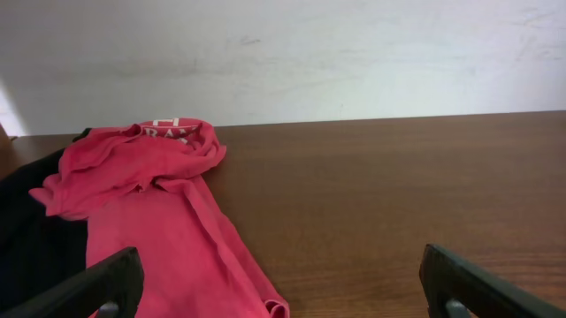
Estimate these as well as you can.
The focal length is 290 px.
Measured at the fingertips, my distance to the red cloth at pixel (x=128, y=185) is 12.6 inches.
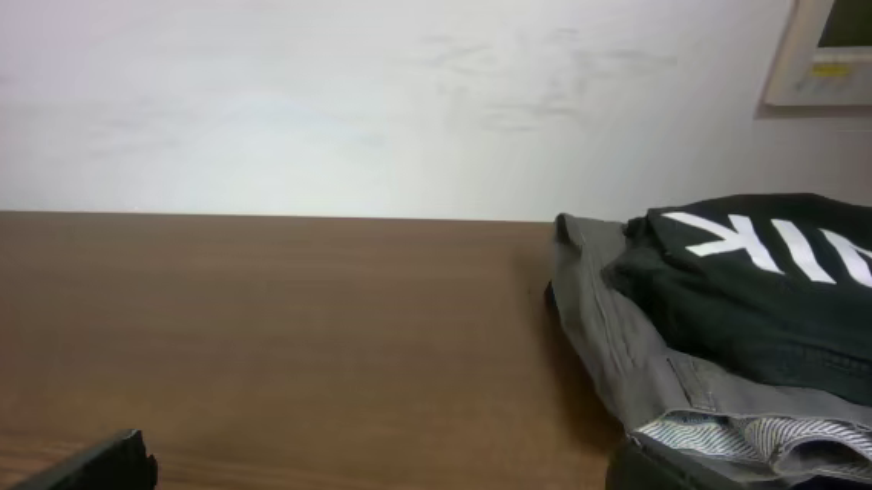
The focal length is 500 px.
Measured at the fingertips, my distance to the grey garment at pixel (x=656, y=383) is 9.1 inches.
